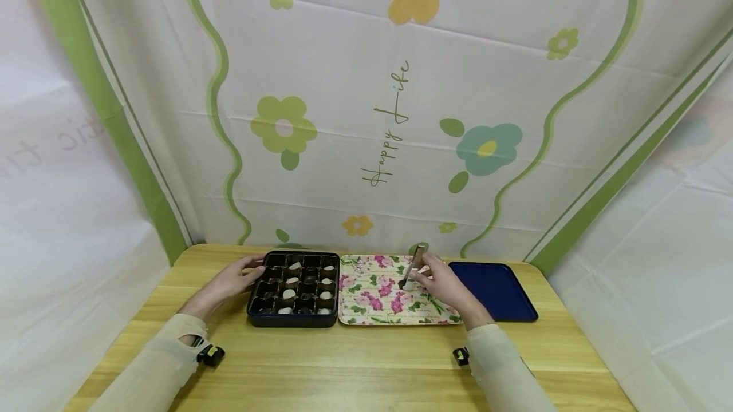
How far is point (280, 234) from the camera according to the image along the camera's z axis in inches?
28.40

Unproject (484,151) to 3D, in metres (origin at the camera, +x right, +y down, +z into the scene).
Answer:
(0.247, -0.128, 0.556)

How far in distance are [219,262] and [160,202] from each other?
21.1cm

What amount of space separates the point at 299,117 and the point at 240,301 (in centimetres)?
45.5

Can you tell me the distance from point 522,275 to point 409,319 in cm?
37.5

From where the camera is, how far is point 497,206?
659 mm

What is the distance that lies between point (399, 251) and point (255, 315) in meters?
0.400

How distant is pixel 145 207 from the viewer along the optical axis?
21.11 inches

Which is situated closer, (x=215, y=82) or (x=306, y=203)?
(x=215, y=82)

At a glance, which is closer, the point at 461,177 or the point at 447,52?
the point at 447,52

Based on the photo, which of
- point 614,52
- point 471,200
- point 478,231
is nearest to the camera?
point 614,52

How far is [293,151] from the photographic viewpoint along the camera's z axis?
1.823ft

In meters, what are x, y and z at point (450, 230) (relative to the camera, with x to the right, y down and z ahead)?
(0.226, 0.072, 0.715)

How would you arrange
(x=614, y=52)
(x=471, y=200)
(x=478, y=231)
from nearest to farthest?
(x=614, y=52) < (x=471, y=200) < (x=478, y=231)

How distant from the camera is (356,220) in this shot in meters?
0.686

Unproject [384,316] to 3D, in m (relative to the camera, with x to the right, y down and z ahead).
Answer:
(0.041, 0.279, 0.608)

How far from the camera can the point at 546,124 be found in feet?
1.696

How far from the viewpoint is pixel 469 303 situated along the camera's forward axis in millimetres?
502

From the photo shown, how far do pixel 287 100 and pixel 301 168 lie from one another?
0.157m

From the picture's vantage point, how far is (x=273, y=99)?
48.3cm

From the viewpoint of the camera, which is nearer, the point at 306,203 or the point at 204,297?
the point at 204,297

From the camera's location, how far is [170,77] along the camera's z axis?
1.506 feet

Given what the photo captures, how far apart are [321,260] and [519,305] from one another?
1.685 feet
